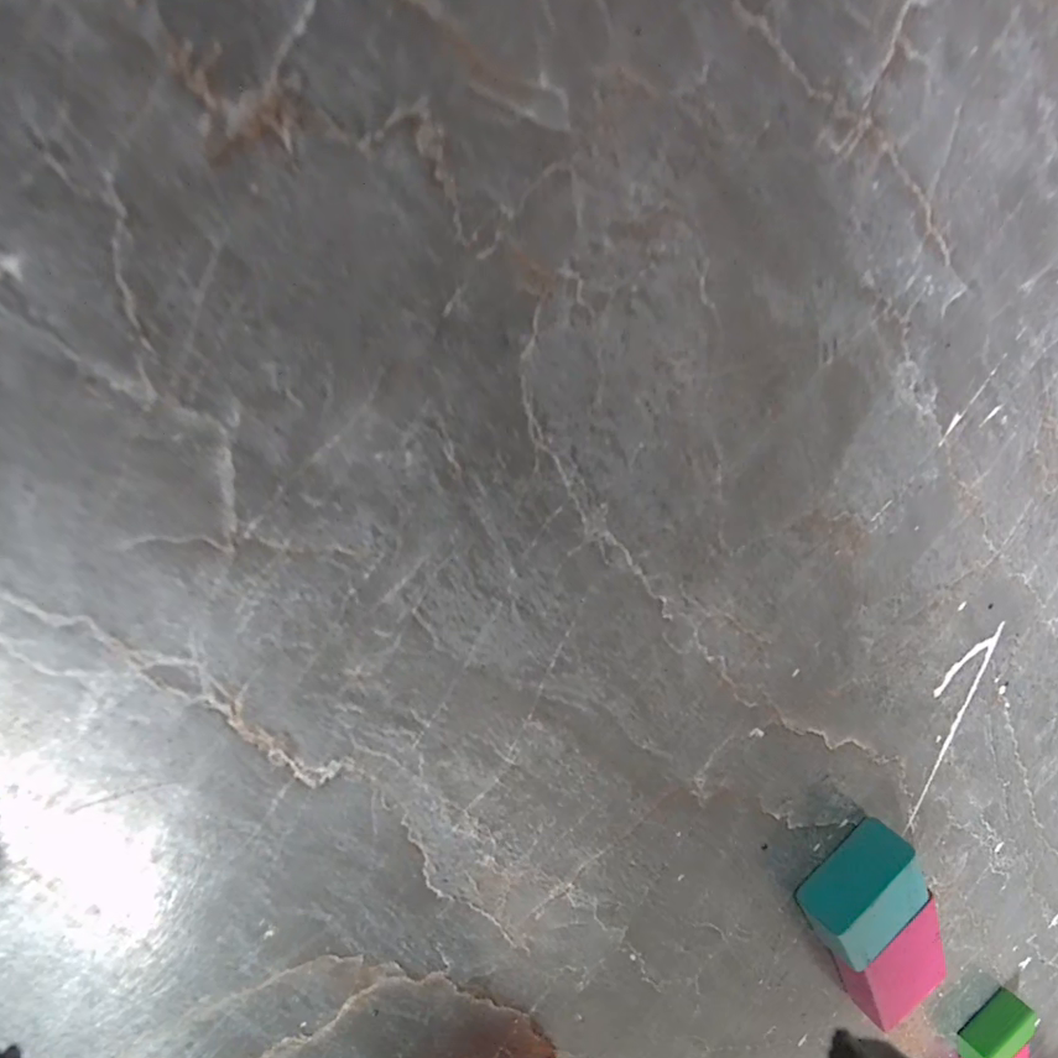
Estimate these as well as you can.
Query: Planning a pinch grasp on the teal block at pixel [864, 895]: how wide is it in millimetres?
Result: Approximately 31 millimeters
Query: Can you see whether the teal block at pixel [864, 895] or the magenta block at pixel [896, 983] is farther from the camera?
Result: The magenta block
Query: I want to know how far the teal block at pixel [864, 895] is from the magenta block at pixel [896, 983]. I need it in millimetres.
Result: Approximately 56 millimeters
